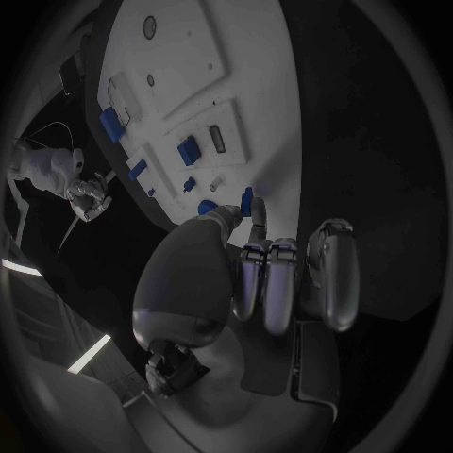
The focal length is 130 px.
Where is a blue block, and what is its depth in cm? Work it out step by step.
Pixel: (189, 151)
Opposite edges: (184, 140), (195, 161)
Span in the image = √((195 − 184)² + (161 − 140)²) = 24 px
Physical span ≈ 2.2 cm
Depth = focal length × physical span ÷ span in the image = 130 × 2.2 ÷ 24 = 11.9 cm
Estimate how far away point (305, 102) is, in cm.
6.8
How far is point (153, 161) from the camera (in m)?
0.200
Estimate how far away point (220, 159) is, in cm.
13.2
